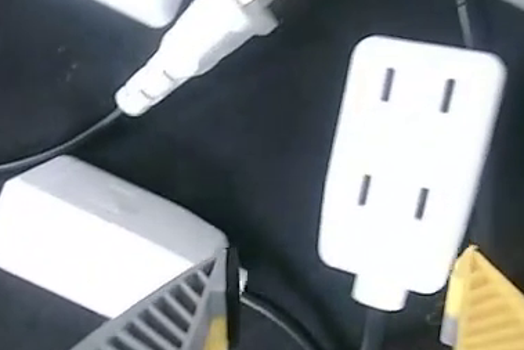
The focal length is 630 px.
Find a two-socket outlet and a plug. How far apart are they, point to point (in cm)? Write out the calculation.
Two-socket outlet: pixel (412, 168), depth ≈ 12.6 cm
Plug: pixel (213, 21), depth ≈ 13.2 cm
Gap across the image ≈ 5.1 cm
Depth gap = 13.2 - 12.6 = 0.6 cm
Distance = √(gap across the image² + depth gap²) = √(5.1² + 0.6²) = 5.1 cm
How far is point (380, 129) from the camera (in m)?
0.127
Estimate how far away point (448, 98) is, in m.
0.123
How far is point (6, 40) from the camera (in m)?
0.159
